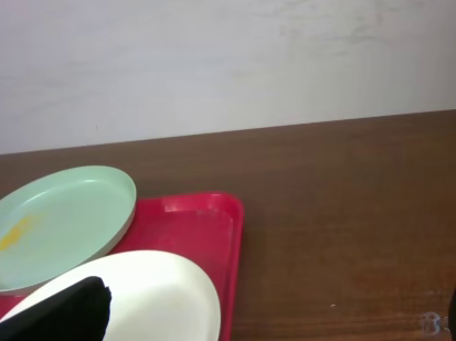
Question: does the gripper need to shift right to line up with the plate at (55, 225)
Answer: no

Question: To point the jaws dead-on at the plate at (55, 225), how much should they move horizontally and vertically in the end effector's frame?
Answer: 26 centimetres left; 17 centimetres down

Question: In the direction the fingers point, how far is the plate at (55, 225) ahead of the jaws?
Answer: approx. 28 centimetres

